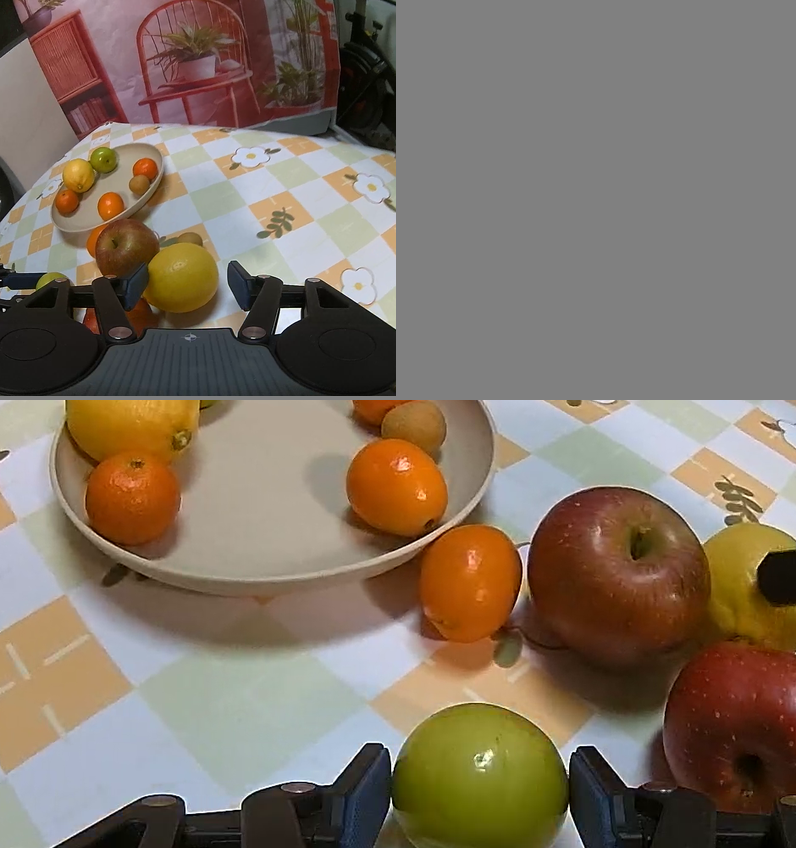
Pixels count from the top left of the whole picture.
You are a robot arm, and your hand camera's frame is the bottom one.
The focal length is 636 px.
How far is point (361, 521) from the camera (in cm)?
25.7
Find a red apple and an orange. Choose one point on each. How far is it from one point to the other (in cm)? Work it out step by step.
Red apple: at (759, 725), depth ≈ 17.6 cm
Orange: at (470, 580), depth ≈ 21.1 cm
Difference in the image plane ≈ 9.8 cm
Depth difference = 21.1 - 17.6 = 3.5 cm
Distance = sqrt(difference in the image plane^2 + depth difference^2) = sqrt(9.8^2 + 3.5^2) = 10.4 cm
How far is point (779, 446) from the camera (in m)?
0.403
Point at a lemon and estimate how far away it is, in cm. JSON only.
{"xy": [133, 401], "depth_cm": 21.6}
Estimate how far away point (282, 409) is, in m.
0.296
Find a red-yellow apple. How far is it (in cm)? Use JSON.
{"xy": [616, 576], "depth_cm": 19.8}
